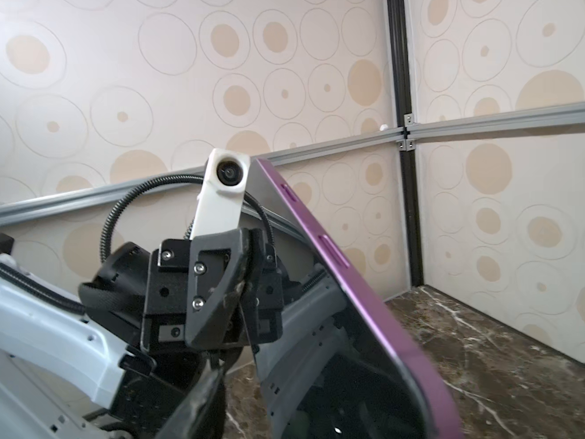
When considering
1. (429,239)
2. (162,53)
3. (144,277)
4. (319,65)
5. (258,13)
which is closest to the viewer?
(144,277)

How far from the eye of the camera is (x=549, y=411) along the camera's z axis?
0.457 metres

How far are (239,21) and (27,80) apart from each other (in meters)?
0.393

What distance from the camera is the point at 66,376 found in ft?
0.895

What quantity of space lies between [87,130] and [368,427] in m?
0.655

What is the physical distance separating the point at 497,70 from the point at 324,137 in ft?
1.222

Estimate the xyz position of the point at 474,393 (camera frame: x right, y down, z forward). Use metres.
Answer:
(0.319, 0.283, 0.512)

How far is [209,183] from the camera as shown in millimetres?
236

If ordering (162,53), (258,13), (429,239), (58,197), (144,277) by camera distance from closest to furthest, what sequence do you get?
(144,277) → (58,197) → (162,53) → (258,13) → (429,239)

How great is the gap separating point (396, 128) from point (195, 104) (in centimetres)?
50.8

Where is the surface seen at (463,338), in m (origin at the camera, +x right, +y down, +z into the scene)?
(0.373, 0.240, 0.636)

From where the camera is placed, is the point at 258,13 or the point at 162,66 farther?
the point at 258,13

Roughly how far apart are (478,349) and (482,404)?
13.0 centimetres

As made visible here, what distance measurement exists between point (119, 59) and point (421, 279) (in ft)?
2.991

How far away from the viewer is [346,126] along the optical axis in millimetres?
755

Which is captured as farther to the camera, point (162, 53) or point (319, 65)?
point (319, 65)

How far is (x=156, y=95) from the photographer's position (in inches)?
23.25

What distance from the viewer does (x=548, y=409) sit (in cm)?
45.9

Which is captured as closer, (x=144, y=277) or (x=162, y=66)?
(x=144, y=277)

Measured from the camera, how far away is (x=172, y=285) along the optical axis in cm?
20.6

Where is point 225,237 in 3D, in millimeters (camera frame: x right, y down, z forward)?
(-39, 10, 176)

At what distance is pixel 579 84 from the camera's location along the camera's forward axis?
1.486 feet

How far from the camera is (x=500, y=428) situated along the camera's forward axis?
0.451 metres
